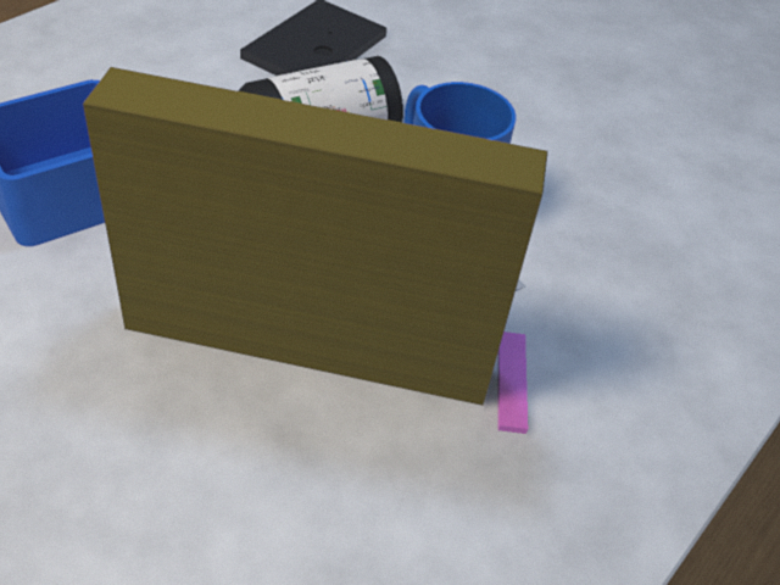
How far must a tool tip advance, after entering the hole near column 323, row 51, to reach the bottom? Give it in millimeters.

about 3 mm

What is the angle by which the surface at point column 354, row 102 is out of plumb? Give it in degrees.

about 39°

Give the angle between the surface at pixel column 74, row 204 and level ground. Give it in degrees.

about 90°

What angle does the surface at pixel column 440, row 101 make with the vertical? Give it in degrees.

about 0°

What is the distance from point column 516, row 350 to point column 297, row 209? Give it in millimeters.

about 206 mm

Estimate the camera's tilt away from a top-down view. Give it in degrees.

about 43°

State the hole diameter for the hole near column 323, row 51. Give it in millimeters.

about 18 mm

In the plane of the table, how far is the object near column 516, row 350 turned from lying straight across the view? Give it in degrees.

about 85°

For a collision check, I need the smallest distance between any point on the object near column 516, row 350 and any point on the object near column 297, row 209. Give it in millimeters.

about 6 mm

